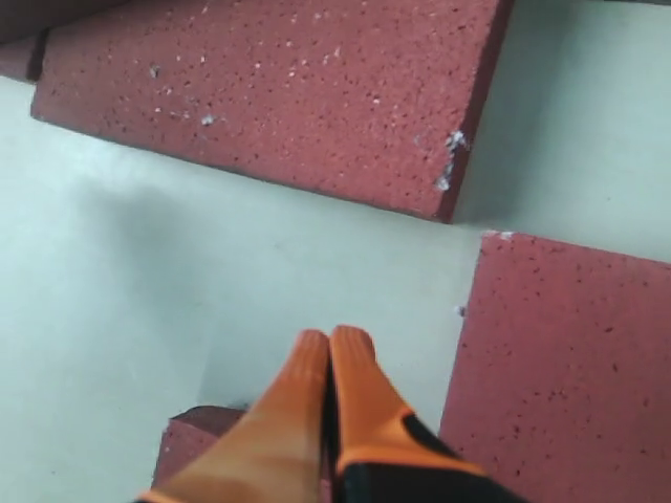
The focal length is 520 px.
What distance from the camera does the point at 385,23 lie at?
23.0cm

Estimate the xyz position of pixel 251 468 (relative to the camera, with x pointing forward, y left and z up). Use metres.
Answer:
(0.065, 0.010, -0.030)

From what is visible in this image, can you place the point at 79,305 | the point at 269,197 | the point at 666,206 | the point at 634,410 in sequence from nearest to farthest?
1. the point at 634,410
2. the point at 666,206
3. the point at 269,197
4. the point at 79,305

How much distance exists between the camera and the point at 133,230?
323 millimetres

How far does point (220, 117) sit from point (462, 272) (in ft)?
0.47

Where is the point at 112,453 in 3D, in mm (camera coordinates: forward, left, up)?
(319, 135, -136)

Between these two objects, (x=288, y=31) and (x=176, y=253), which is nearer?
(x=288, y=31)

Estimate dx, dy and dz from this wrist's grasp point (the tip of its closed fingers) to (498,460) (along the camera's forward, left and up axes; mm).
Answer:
(83, -65, -58)

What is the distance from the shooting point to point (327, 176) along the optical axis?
0.762 feet

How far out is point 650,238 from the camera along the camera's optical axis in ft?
0.76

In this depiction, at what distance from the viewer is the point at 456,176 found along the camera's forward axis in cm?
23.3

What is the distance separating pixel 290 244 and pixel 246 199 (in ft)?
0.13

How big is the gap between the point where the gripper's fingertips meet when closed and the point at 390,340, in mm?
151

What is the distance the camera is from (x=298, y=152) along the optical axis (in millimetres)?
238

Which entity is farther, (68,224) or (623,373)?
(68,224)

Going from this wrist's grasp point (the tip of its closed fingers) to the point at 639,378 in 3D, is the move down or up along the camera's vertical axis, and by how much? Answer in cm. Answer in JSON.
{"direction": "down", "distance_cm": 2.3}

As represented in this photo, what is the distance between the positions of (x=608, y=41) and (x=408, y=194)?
0.12m

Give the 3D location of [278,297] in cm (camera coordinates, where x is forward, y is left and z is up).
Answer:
(28.8, 3.1, -3.8)

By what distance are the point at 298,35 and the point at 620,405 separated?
20.4 cm

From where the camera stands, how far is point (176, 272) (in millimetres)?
311

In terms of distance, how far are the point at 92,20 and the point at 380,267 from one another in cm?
20.6

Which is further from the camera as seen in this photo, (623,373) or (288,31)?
(288,31)

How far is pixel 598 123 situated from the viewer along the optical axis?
0.799 ft

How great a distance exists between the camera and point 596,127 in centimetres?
24.4

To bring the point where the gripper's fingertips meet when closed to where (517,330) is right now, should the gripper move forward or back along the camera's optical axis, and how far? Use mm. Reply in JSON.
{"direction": "forward", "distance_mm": 84}

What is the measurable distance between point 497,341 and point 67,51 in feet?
0.88

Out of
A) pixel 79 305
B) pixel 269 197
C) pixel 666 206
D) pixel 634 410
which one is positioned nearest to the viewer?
pixel 634 410
